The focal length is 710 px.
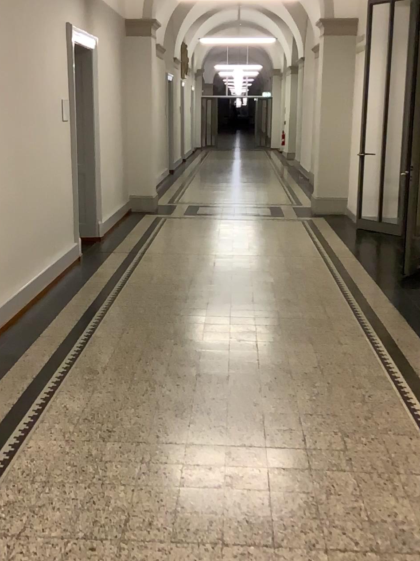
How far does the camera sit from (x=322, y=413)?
13.3 feet

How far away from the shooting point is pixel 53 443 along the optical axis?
3614mm

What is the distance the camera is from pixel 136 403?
4.11 meters

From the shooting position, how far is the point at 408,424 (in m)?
3.95

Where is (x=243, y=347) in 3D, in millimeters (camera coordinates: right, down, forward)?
(229, 466, 5002)

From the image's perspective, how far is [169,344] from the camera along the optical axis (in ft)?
16.5

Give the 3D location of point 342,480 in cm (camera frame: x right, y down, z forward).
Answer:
(61, 91, 333)

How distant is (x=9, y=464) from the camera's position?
11.2 ft

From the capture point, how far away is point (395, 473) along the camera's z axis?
134 inches

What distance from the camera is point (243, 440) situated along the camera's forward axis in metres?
3.71

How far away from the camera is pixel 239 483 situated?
3278mm

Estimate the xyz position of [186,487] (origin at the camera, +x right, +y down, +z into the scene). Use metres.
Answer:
(-0.11, 0.92, 3.24)
